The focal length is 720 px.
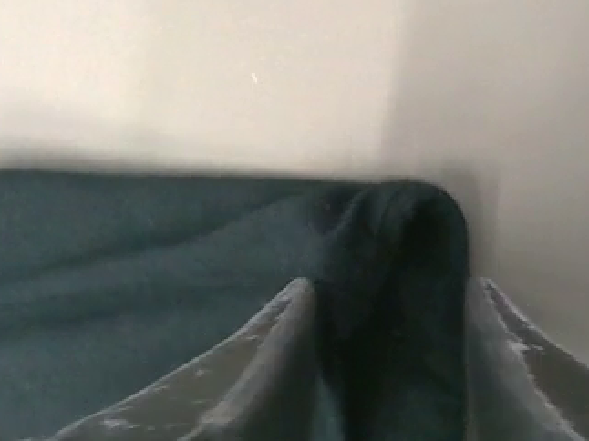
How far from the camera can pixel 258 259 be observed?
16.5cm

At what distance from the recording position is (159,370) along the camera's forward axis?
0.182 meters

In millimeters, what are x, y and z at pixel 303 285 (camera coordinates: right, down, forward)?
(2, 12, 138)

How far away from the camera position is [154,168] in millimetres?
198

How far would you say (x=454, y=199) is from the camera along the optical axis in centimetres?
14.9

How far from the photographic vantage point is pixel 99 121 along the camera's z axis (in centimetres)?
21.1

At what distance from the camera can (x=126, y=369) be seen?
0.618ft

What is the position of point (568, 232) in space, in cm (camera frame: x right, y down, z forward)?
(5.4, 0.2, 13.5)

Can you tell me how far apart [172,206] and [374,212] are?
0.185ft

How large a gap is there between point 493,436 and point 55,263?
0.135 meters

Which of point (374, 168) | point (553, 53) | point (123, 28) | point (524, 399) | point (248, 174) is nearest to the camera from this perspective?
point (524, 399)

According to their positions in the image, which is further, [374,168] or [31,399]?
[31,399]

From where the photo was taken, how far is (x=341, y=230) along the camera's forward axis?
0.151 metres

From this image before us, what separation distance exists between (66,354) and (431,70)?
0.121 m

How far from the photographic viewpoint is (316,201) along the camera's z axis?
0.521ft

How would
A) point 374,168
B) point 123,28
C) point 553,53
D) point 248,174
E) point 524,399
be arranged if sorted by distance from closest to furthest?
1. point 524,399
2. point 553,53
3. point 374,168
4. point 248,174
5. point 123,28

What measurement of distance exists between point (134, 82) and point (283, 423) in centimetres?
12.6

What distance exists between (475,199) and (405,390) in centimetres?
4.3

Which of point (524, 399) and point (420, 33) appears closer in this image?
point (524, 399)

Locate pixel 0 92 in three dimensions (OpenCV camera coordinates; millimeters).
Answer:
(-90, -40, 236)

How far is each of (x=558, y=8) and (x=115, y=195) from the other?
118 mm

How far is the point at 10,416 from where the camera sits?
0.212 meters

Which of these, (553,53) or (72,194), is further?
(72,194)
